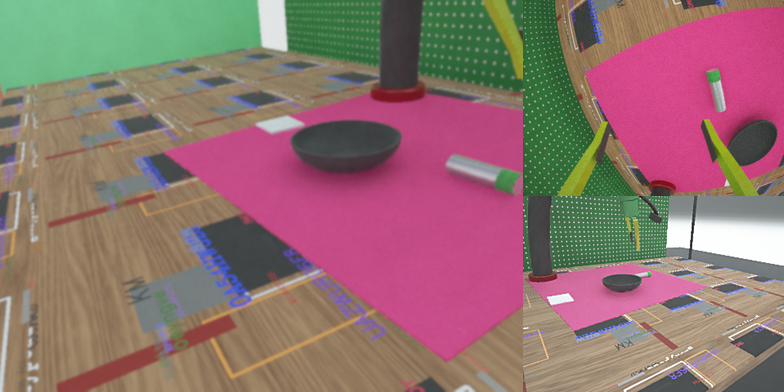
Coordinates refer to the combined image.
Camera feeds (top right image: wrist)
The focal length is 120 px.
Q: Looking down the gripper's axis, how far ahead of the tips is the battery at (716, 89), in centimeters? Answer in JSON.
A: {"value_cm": 6.9}
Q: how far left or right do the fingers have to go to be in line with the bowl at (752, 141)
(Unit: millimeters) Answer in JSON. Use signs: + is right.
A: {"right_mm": 222}
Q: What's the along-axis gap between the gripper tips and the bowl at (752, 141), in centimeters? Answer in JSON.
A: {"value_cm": 3.1}
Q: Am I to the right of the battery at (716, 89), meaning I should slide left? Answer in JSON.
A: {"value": false}
